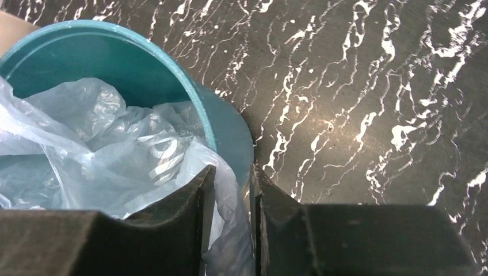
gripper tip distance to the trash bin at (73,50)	19.0 cm
